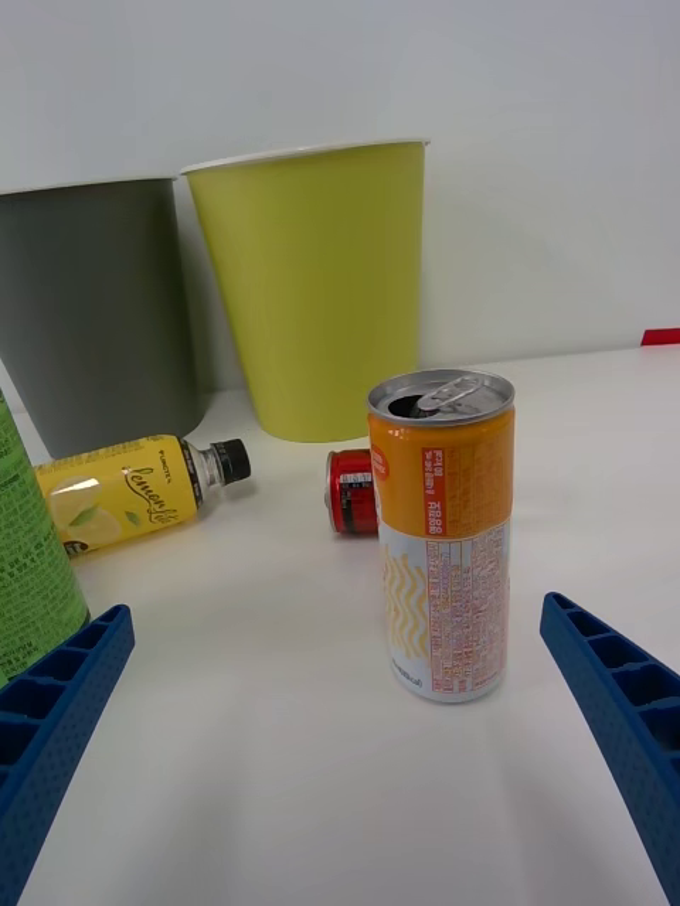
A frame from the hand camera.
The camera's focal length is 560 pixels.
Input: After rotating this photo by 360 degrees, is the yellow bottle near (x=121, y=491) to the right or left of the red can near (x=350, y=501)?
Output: left
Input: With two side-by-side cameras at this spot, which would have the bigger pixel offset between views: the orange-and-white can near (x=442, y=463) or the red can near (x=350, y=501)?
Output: the orange-and-white can
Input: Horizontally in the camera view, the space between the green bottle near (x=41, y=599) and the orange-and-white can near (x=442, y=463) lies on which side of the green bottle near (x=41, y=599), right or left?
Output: right
